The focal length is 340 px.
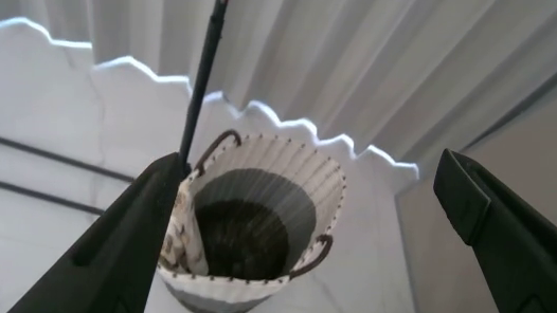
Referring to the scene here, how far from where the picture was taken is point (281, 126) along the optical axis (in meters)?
1.549

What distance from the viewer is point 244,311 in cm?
89.4

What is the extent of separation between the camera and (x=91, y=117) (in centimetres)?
123.6

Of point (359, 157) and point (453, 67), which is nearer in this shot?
point (453, 67)

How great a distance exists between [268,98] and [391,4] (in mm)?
602

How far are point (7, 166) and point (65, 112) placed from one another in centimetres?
26.7

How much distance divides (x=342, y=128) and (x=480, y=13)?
67.2 cm

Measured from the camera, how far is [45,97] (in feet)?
3.990

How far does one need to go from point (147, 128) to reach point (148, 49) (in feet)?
1.080

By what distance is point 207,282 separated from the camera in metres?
0.640

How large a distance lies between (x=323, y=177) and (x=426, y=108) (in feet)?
2.419

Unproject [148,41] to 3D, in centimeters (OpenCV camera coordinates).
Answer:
(-50.6, -44.6, 134.6)

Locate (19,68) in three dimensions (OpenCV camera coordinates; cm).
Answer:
(-94.0, -32.0, 124.7)

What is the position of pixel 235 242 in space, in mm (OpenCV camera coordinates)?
(-145, 286, 1129)

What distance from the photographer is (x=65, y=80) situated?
1.287 meters

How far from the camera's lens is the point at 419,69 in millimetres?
1290

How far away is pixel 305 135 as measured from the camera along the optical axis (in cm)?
157.1

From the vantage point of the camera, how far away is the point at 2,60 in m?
1.240

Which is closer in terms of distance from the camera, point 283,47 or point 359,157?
point 283,47

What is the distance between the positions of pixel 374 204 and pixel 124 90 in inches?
44.32
